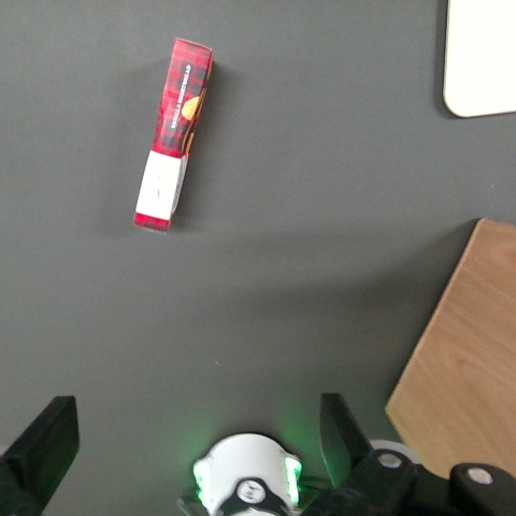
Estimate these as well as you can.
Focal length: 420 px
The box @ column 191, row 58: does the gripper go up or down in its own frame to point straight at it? up
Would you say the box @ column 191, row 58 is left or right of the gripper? left
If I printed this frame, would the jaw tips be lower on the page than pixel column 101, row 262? yes
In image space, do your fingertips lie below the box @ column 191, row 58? yes
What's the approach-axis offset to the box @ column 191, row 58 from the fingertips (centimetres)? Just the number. 32.8
